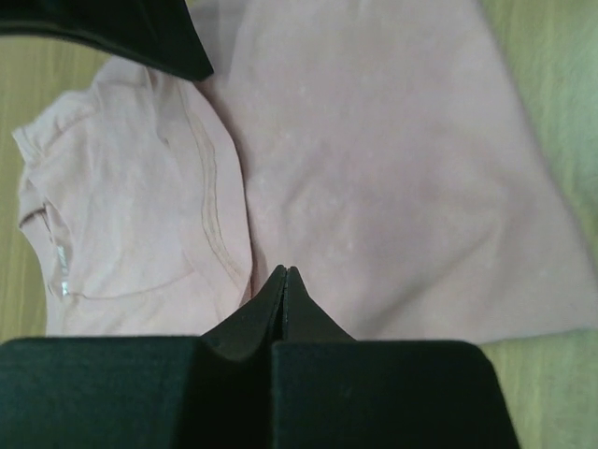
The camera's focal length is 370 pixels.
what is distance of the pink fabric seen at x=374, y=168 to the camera Looks like 8.6 inches.
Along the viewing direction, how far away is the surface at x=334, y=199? Depth: 9.0 inches.
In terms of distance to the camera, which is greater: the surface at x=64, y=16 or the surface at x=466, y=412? Looks like the surface at x=64, y=16.
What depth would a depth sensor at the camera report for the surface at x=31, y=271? 14.5 inches.
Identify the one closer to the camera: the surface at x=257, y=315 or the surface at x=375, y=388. The surface at x=375, y=388 is nearer.
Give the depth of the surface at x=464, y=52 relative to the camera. I'd say 7.9 inches.
